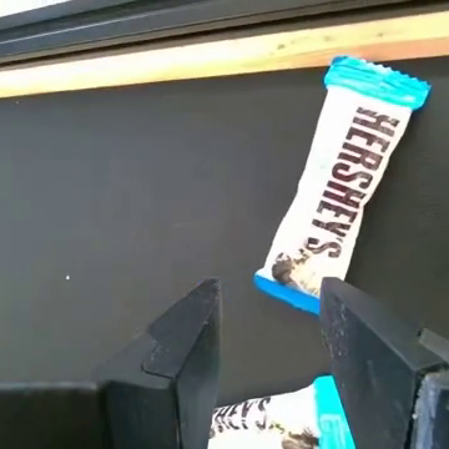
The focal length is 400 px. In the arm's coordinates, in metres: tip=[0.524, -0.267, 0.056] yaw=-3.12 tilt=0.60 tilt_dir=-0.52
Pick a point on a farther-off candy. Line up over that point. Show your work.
Farther-off candy: pixel (338, 187)
Where the gripper would land: (320, 273)
Offset right in the image ≈ 0.006 m
Offset up in the image ≈ 0.030 m
Image right, in the arm's axes = (cos(yaw), sin(yaw)) = (cos(-3.12), sin(-3.12)) = (-1.000, -0.022)
Image up, in the arm's axes = (-sin(yaw), cos(yaw)) = (0.022, -1.000)
Move = offset right × image right + offset up × image up = 0.006 × (-1.000, -0.022) + 0.030 × (0.022, -1.000) = (-0.005, -0.030) m
Goal = tip + move = (0.524, -0.267) + (-0.005, -0.030) = (0.519, -0.297) m
Length of the move = √((-0.005)² + (-0.030)²) = 0.030 m
Lined up already (within 0.02 m)? 0.030 ≥ 0.02, so no
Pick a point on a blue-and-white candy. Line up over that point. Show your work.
Blue-and-white candy: pixel (261, 412)
Where the gripper would land: (320, 273)
Offset right in the image ≈ -0.022 m
Offset up in the image ≈ -0.056 m
Image right, in the arm's axes = (cos(yaw), sin(yaw)) = (cos(-3.12), sin(-3.12)) = (-1.000, -0.022)
Image up, in the arm's axes = (-sin(yaw), cos(yaw)) = (0.022, -1.000)
Move = offset right × image right + offset up × image up = -0.022 × (-1.000, -0.022) + (-0.056) × (0.022, -1.000) = (0.021, 0.056) m
Goal = tip + move = (0.524, -0.267) + (0.021, 0.056) = (0.545, -0.211) m
Length of the move = √(0.021² + 0.056²) = 0.060 m
Lined up already (within 0.02 m)? 0.060 ≥ 0.02, so no
